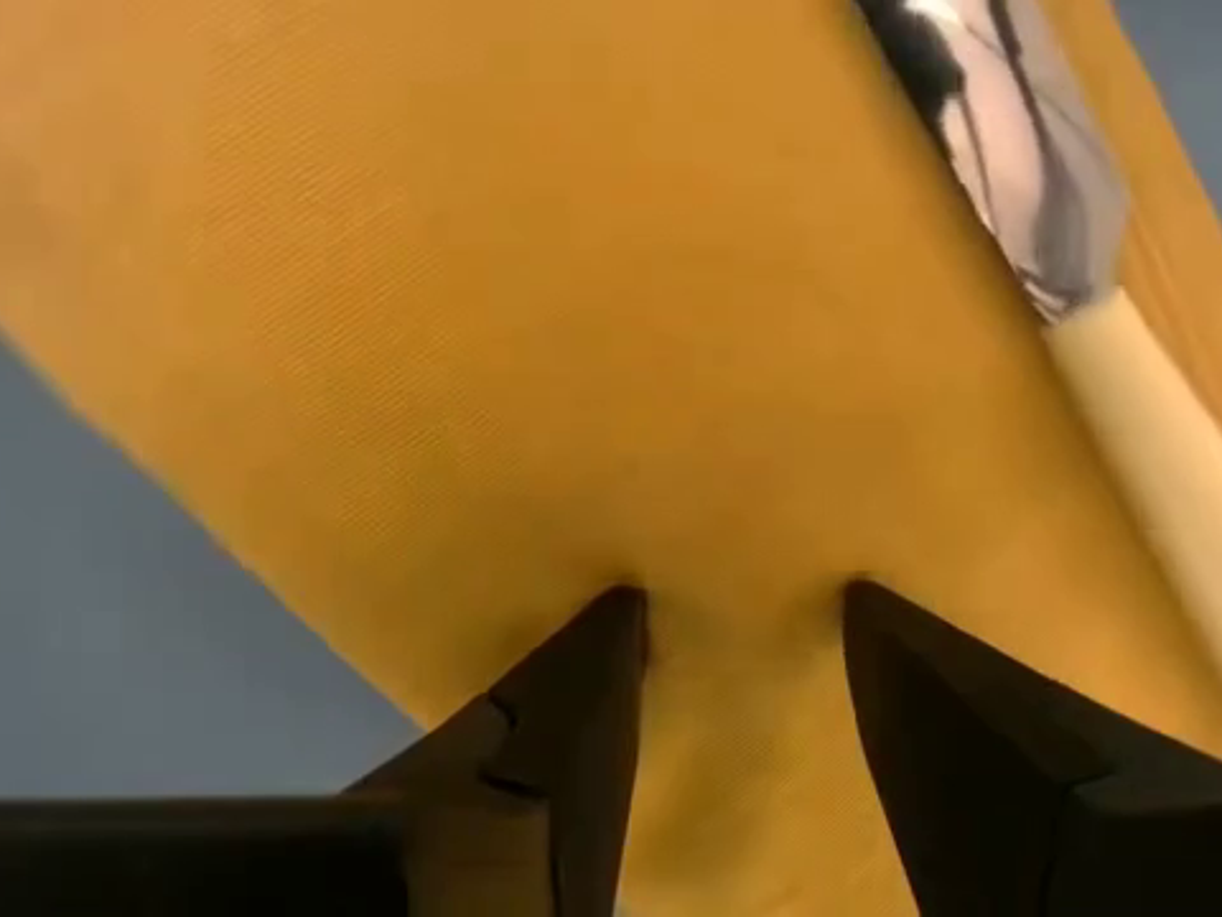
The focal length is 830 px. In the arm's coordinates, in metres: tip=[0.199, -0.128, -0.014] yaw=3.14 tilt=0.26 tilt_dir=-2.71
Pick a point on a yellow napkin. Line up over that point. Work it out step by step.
Yellow napkin: pixel (744, 574)
Spot straight below the gripper: (735, 610)
Offset right in the image ~ 0.000 m
Offset up in the image ~ 0.006 m
Image right, in the arm's axes = (cos(yaw), sin(yaw)) = (cos(3.14), sin(3.14)) = (-1.000, 0.002)
Image up, in the arm's axes = (-sin(yaw), cos(yaw)) = (-0.002, -1.000)
Move = offset right * image right + offset up * image up = 0.000 * (-1.000, 0.002) + 0.006 * (-0.002, -1.000) = (0.000, -0.006) m
Goal = tip + move = (0.199, -0.128) + (0.000, -0.006) = (0.199, -0.134) m
Distance to move = sqrt(0.000**2 + (-0.006)**2) = 0.006 m
Already lined up (within 0.02 m)? 0.006 < 0.02, so yes
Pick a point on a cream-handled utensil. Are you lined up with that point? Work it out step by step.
Cream-handled utensil: pixel (1162, 436)
Spot straight below the gripper: (735, 610)
Offset right in the image ~ 0.050 m
Offset up in the image ~ 0.024 m
Image right, in the arm's axes = (cos(yaw), sin(yaw)) = (cos(3.14), sin(3.14)) = (-1.000, 0.002)
Image up, in the arm's axes = (-sin(yaw), cos(yaw)) = (-0.002, -1.000)
Move = offset right * image right + offset up * image up = 0.050 * (-1.000, 0.002) + 0.024 * (-0.002, -1.000) = (-0.050, -0.024) m
Goal = tip + move = (0.199, -0.128) + (-0.050, -0.024) = (0.149, -0.152) m
Distance to move = sqrt((-0.050)**2 + (-0.024)**2) = 0.055 m
Lined up (within 0.02 m)? 0.055 >= 0.02, so no
